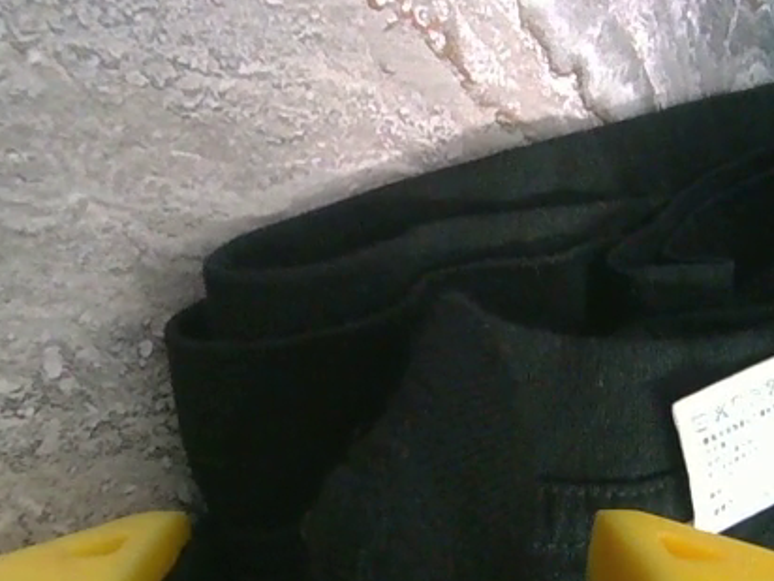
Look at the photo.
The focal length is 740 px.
Question: In a top-bottom mirrored copy of this photo, which side shows the white label at pixel (x=737, y=425), left or right?
1. left 2. right
Answer: 2

Question: If the white label at pixel (x=737, y=425) were dragged vertically to the bottom of the photo, would the bottom-right quarter contain it?
1. no 2. yes
Answer: 2

